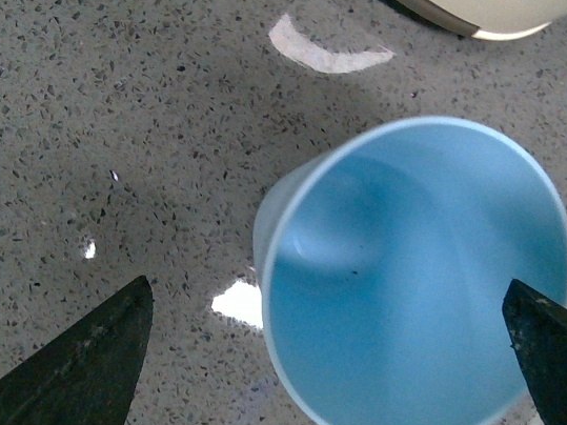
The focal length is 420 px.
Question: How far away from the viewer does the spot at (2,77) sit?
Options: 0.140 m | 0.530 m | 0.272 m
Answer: 0.140 m

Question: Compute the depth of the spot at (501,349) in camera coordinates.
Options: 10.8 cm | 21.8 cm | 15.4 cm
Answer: 10.8 cm

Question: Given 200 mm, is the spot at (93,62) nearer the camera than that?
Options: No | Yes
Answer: Yes

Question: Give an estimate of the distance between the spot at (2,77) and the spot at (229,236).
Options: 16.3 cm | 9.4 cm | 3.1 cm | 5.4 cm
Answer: 9.4 cm

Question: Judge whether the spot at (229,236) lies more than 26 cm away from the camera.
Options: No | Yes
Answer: No

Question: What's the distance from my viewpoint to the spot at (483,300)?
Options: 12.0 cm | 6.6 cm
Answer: 12.0 cm

